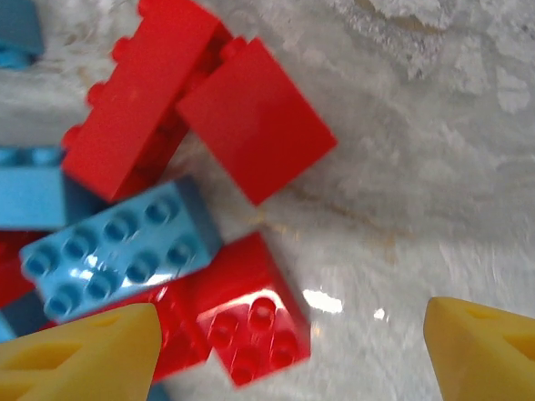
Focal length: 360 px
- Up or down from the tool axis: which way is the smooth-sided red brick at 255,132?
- Up.
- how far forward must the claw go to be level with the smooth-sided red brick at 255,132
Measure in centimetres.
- Roughly 3.1 cm.
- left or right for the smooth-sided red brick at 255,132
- Left.
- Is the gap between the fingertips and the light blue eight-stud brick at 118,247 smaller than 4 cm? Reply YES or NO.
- NO.
